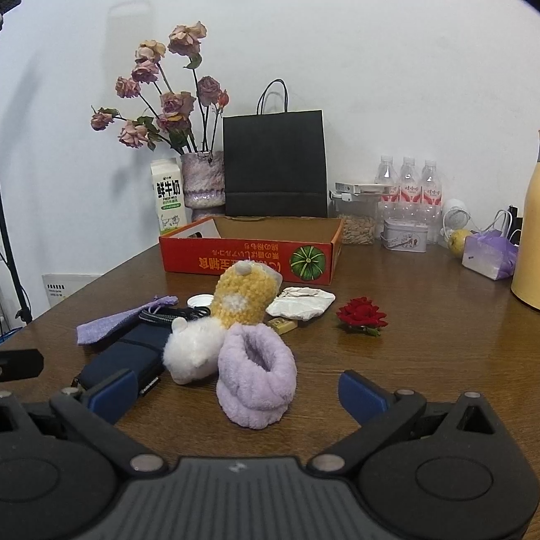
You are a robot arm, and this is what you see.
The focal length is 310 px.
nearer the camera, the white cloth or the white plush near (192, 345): The white plush.
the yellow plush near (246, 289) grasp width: 5 cm.
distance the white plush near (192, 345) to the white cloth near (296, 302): 18 cm.
